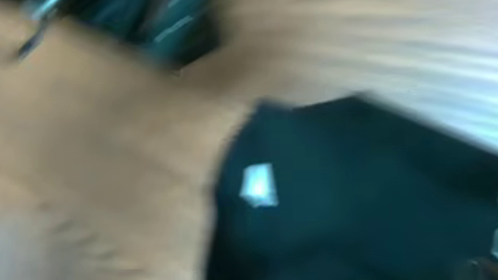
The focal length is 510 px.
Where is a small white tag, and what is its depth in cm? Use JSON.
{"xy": [257, 193], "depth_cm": 41.5}
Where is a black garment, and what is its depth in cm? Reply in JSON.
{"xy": [336, 255], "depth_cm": 37.3}
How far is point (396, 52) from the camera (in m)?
0.40
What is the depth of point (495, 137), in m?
0.35
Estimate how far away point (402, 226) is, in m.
0.36
